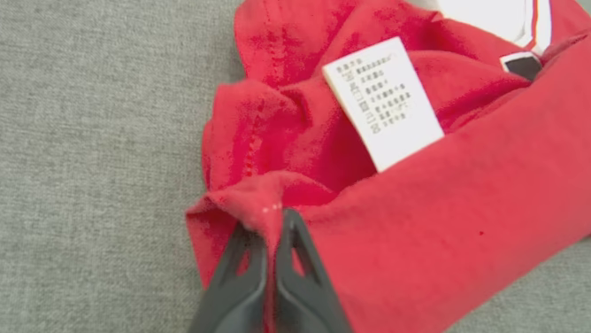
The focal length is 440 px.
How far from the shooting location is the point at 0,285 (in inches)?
4.17

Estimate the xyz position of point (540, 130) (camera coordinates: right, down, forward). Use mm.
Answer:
(77, -11, 145)

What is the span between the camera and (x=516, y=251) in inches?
5.26

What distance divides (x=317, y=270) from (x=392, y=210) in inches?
1.61

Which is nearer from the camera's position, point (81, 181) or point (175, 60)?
point (81, 181)

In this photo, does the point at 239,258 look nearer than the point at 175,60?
Yes

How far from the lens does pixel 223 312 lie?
0.229 feet

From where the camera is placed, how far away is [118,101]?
145mm

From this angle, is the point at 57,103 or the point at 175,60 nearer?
the point at 57,103

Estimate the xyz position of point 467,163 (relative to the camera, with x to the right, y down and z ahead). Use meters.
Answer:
(0.049, -0.001, 0.129)

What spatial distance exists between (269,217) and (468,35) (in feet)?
0.43

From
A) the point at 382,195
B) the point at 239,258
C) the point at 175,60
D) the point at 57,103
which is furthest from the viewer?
the point at 175,60

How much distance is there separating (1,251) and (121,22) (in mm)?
96

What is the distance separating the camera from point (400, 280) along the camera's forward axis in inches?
4.50

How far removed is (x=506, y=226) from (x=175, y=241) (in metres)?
0.10

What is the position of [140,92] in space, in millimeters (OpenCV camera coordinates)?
(-55, -26, 150)

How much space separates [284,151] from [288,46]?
0.05m

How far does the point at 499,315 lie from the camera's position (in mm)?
162

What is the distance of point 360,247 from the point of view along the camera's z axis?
112mm

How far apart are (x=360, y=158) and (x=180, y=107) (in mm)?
68

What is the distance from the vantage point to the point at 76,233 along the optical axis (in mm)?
119

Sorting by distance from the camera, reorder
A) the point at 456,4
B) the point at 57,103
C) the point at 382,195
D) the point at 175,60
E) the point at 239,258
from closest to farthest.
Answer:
the point at 239,258
the point at 382,195
the point at 57,103
the point at 175,60
the point at 456,4

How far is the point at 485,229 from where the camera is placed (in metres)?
0.13
